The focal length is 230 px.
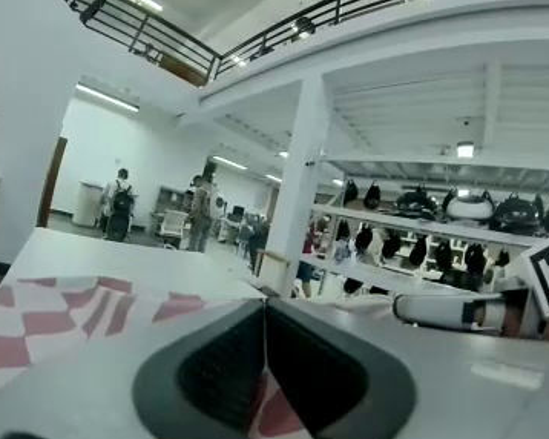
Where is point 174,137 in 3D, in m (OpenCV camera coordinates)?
(-2.123, -1.712, 4.407)

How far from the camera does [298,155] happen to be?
1.92 metres

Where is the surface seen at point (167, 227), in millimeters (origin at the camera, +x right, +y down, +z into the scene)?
(-2059, 199, 4238)

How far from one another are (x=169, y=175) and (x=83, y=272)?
177.63 inches

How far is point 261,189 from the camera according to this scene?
6938 mm

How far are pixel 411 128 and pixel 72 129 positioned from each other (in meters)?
5.53

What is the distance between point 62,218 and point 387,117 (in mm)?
5302

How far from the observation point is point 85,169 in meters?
3.35

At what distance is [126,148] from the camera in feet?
12.45

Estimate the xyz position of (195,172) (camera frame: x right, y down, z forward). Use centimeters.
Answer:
(-177.8, -103.7, 494.1)

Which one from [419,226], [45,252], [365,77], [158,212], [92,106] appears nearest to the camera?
[45,252]

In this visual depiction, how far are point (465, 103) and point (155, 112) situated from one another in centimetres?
506.2

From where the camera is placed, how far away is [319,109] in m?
1.91

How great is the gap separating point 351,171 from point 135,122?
4083 millimetres

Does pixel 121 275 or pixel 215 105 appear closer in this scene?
pixel 121 275

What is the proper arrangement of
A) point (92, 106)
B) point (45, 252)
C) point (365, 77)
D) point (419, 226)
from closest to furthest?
point (45, 252), point (419, 226), point (365, 77), point (92, 106)

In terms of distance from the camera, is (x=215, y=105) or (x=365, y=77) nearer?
(x=365, y=77)

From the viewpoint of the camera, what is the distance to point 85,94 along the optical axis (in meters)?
3.01

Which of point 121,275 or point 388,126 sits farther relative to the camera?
point 388,126

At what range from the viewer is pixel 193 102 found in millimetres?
3449

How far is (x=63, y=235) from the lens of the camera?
651 mm

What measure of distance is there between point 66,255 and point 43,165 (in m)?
1.46

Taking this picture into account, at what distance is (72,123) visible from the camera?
118.62 inches
